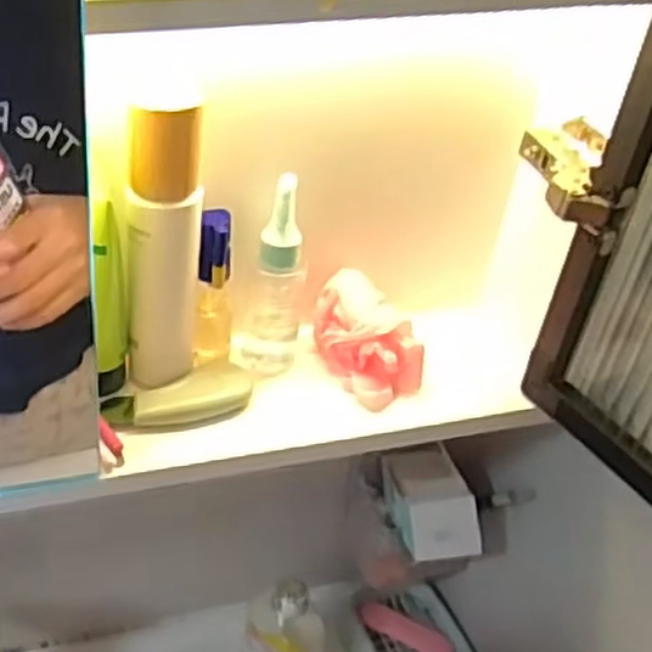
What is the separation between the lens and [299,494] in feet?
2.672

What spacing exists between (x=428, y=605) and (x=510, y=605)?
4.13 inches

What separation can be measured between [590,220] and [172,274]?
0.717 feet

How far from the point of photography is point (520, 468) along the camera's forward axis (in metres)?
0.685

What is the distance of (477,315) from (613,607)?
0.220 m

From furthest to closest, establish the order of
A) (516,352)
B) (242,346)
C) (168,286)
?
(516,352) > (242,346) > (168,286)

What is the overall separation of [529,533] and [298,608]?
183 mm

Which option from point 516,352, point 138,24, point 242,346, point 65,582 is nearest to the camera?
point 138,24

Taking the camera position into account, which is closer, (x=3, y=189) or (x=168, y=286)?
(x=168, y=286)

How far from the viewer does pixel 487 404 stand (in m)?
0.643

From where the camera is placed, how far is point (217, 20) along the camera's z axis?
1.195 ft

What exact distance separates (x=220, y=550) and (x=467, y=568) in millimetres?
216

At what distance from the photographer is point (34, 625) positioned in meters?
0.733

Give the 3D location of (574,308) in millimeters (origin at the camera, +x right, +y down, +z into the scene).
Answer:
(132, -9, 515)

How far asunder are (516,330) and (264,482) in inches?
11.91

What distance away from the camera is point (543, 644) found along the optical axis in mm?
700

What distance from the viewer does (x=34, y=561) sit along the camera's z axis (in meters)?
0.743

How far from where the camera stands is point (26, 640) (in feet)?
2.393

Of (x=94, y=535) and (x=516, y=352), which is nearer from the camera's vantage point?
(x=516, y=352)

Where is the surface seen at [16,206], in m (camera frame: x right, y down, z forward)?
(-0.217, -0.084, 0.592)

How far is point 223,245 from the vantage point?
1.581ft

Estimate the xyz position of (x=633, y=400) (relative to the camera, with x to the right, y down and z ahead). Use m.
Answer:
(0.205, 0.053, 0.650)
